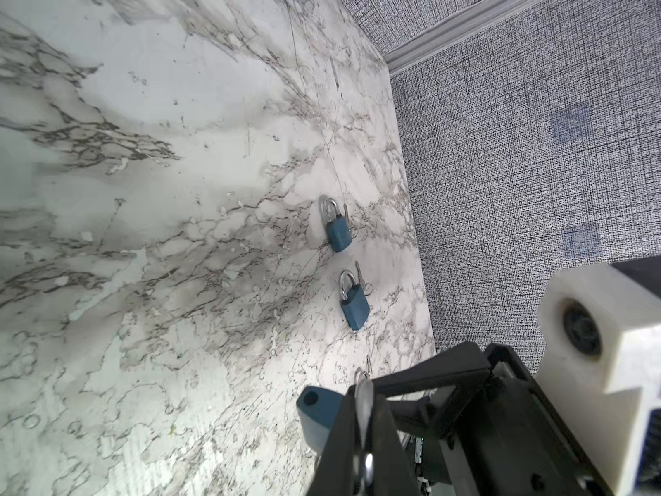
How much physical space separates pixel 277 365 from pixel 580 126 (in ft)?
2.345

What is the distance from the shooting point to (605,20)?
0.499 metres

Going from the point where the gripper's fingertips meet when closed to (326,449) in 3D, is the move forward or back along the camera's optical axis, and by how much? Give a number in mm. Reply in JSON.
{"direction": "back", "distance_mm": 24}

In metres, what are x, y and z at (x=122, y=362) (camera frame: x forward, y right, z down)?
(0.166, -0.113, 0.059)

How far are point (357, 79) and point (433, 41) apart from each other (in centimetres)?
31.3

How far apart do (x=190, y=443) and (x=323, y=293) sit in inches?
6.82

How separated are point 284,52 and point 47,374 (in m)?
0.338

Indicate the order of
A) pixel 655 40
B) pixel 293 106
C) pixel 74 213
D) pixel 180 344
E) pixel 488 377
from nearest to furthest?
pixel 488 377 < pixel 74 213 < pixel 180 344 < pixel 293 106 < pixel 655 40

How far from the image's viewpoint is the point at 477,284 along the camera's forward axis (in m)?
0.657

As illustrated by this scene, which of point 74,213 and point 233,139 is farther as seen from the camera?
point 233,139

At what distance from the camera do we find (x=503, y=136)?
23.85 inches

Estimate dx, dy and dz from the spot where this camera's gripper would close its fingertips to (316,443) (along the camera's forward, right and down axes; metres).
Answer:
(0.047, -0.016, 0.040)

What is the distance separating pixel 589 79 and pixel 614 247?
32.5 cm

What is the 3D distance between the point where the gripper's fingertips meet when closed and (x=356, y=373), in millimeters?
279

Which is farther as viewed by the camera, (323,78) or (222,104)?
(323,78)

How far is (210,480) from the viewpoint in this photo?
7.48 inches

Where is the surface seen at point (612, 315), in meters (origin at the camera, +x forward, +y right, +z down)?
(0.075, 0.086, 0.019)

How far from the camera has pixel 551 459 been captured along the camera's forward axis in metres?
0.102

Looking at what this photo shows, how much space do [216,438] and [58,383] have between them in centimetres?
9.6

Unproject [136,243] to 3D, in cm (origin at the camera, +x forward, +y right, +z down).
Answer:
(18.1, -11.5, -0.2)

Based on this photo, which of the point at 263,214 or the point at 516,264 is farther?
the point at 516,264

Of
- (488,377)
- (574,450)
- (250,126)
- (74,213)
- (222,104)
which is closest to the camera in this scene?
(574,450)

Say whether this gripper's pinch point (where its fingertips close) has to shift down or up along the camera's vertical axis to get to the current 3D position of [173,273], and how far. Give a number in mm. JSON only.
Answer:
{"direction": "up", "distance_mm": 37}

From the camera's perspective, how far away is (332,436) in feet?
0.239

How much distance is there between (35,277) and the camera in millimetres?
146

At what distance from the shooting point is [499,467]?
0.126 meters

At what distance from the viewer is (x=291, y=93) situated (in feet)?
1.094
